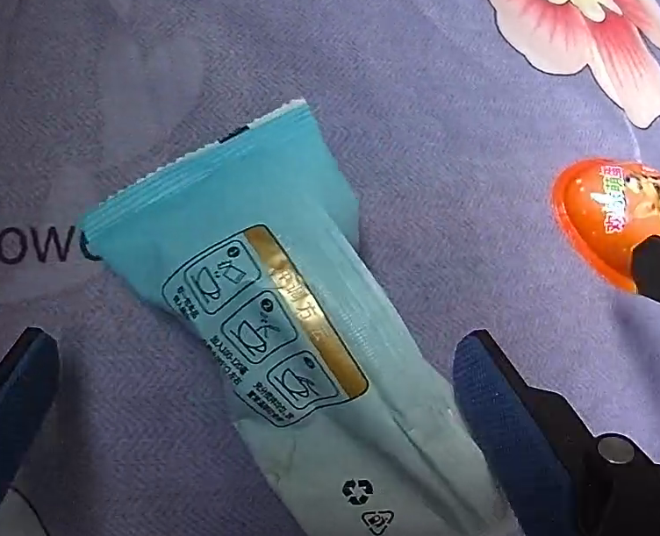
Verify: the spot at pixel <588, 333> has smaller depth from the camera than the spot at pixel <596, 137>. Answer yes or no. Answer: Yes
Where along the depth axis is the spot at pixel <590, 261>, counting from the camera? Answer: Around 18.1 centimetres.
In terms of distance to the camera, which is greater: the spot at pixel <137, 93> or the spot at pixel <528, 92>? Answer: The spot at pixel <528, 92> is deeper.
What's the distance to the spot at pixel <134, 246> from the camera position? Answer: About 12.6 centimetres from the camera.
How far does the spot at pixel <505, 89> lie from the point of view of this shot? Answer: The depth is 19.2 centimetres.
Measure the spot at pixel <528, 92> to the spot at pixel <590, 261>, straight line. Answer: 7.0 centimetres or so.
